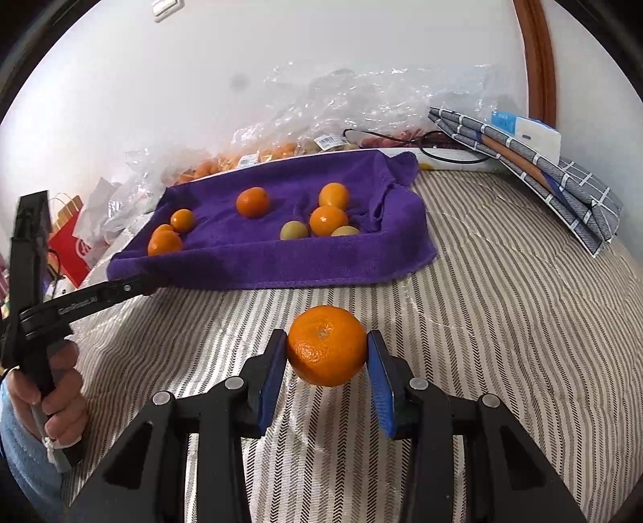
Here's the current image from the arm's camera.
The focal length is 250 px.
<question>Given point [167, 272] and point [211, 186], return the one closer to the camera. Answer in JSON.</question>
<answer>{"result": "point [167, 272]"}</answer>
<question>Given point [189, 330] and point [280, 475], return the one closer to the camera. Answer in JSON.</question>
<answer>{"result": "point [280, 475]"}</answer>
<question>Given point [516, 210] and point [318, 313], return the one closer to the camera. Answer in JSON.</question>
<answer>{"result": "point [318, 313]"}</answer>
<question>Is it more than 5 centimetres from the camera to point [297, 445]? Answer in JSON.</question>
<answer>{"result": true}</answer>
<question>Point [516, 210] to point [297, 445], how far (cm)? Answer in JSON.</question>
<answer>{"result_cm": 31.1}</answer>
